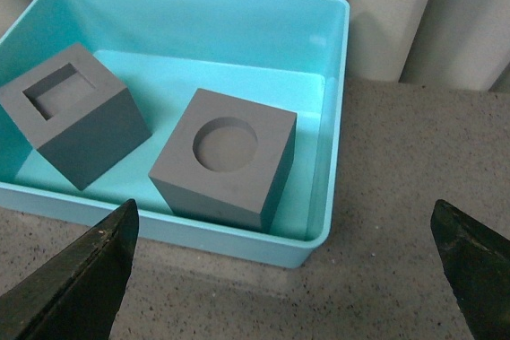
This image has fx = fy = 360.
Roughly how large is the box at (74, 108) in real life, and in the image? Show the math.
Real size ≈ 11.8 cm
Endpoints: (39, 64), (116, 162)
Size in the image = sqrt((116 - 39)^2 + (162 - 64)^2) = 125 px
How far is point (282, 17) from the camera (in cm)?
36.7
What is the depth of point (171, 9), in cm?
38.9
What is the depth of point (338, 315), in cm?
27.7
